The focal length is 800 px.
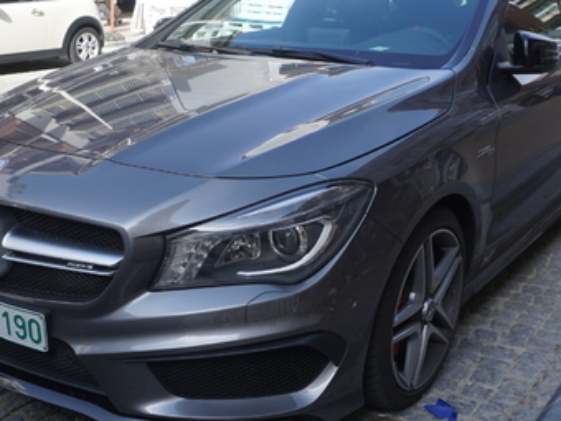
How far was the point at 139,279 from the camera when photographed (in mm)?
2209

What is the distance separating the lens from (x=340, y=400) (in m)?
2.50

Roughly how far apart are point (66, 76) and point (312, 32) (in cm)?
110

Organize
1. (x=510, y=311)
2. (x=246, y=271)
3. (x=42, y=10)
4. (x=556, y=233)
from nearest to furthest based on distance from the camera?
1. (x=246, y=271)
2. (x=510, y=311)
3. (x=556, y=233)
4. (x=42, y=10)

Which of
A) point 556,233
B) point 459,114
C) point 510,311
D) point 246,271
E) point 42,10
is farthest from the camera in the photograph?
point 42,10

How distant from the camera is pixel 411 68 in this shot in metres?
3.21

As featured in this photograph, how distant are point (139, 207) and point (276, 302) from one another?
0.47 metres

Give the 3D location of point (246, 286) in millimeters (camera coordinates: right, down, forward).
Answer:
(-95, 212, 2233)

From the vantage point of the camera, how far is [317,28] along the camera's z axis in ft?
12.0

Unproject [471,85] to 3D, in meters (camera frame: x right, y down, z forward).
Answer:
(0.74, -0.48, 3.20)

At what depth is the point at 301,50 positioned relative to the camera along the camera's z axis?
3528 mm

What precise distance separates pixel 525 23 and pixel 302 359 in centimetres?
216

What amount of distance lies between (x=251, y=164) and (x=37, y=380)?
0.96 metres

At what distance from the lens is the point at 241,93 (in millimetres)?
2946

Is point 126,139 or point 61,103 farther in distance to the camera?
point 61,103

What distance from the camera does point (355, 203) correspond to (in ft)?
7.93

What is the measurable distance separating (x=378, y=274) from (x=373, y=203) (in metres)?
0.22

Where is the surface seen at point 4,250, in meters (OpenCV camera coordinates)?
(-0.82, 0.12, 2.36)

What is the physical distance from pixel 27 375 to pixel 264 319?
831 mm

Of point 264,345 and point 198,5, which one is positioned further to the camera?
point 198,5

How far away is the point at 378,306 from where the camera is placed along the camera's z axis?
101 inches

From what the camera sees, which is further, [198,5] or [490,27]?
[198,5]

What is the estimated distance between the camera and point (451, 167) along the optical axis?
2.90m
